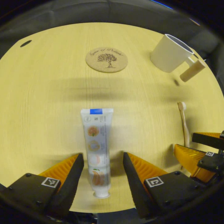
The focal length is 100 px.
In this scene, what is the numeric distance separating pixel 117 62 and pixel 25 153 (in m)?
0.276

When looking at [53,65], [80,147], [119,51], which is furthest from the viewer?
[119,51]

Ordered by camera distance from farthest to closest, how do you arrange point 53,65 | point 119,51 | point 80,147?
point 119,51 → point 53,65 → point 80,147

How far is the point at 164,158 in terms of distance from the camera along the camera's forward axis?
0.516 feet

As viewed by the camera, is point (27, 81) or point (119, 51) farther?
point (119, 51)

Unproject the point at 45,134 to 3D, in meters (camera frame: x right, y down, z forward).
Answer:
(-0.107, 0.042, 0.133)

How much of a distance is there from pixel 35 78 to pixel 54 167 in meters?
0.192

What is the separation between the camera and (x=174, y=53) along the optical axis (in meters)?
0.145

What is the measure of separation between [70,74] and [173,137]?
0.810 feet

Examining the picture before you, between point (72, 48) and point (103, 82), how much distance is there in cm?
14.1

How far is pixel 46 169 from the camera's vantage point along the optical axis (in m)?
0.117

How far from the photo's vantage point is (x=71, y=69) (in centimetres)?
16.8

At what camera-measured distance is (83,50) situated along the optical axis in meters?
0.185

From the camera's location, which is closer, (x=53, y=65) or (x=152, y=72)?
(x=53, y=65)

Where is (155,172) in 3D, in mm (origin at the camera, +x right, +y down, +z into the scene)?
(50, 74, 82)

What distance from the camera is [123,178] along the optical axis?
5.44 inches

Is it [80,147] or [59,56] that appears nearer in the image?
[80,147]

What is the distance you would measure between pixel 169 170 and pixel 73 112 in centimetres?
23.6

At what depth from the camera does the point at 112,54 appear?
0.627 ft

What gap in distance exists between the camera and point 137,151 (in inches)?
6.01

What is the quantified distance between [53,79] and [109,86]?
10.9cm

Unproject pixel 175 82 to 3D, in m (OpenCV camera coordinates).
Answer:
(0.163, -0.086, 0.207)

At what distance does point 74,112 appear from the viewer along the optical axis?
150 millimetres
